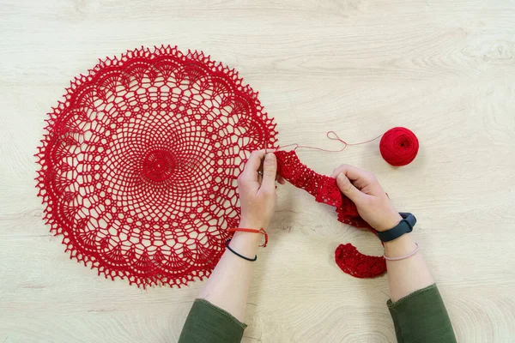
(1) Does the red yarn ball have a width larger than 20 centimeters? (Y/N)
Solution: N
(2) How long do you think the red string bracelet at (251, 231) is in cm? Number only.
Solution: 7.1
